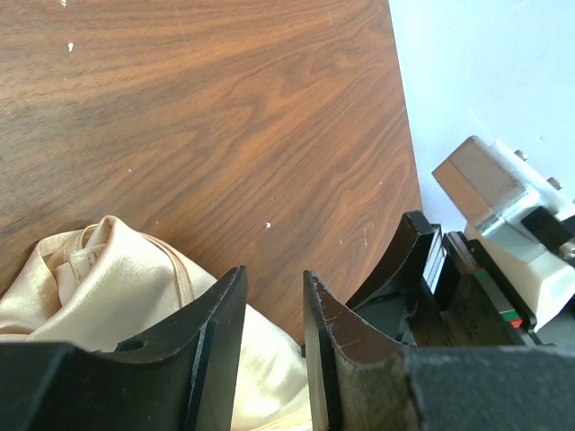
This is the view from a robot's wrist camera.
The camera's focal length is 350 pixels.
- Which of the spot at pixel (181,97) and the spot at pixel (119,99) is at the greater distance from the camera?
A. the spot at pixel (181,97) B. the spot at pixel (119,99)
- A.
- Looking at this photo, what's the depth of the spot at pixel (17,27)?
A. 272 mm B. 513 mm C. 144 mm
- C.
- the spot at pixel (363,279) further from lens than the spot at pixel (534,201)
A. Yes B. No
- A.
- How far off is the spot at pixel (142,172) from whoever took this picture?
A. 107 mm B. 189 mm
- B.
